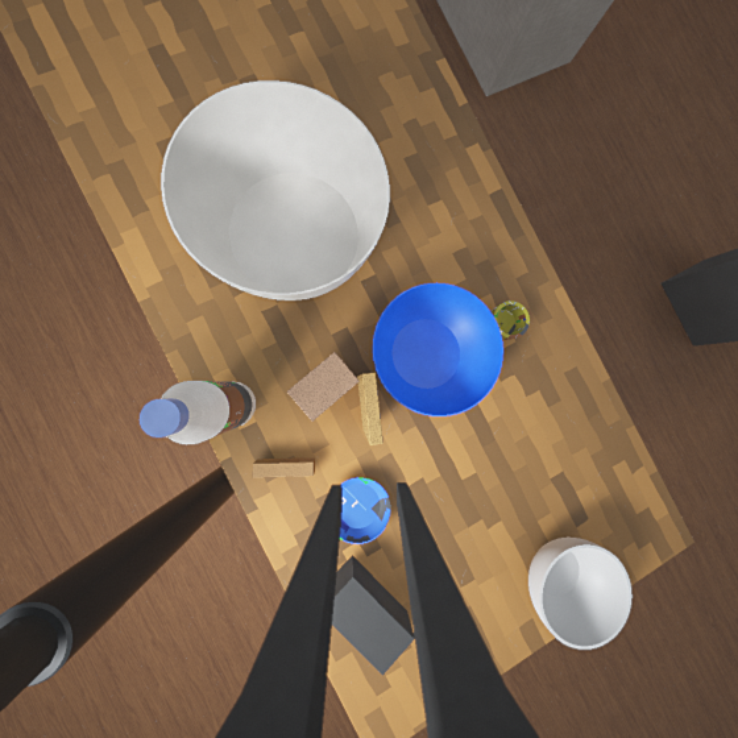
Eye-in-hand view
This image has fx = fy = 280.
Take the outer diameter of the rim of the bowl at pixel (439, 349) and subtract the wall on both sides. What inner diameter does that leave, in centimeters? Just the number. 16
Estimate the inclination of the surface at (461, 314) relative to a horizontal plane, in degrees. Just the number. 53
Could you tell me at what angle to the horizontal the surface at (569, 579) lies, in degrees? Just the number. 1
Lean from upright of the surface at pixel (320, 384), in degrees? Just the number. 90
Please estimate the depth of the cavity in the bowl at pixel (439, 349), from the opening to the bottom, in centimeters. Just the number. 5
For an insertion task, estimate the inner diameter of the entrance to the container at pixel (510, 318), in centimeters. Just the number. 4
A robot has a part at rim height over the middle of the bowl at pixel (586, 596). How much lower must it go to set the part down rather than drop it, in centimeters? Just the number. 5
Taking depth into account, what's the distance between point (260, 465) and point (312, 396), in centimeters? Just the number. 15
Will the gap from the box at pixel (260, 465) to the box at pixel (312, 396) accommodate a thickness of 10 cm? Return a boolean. False
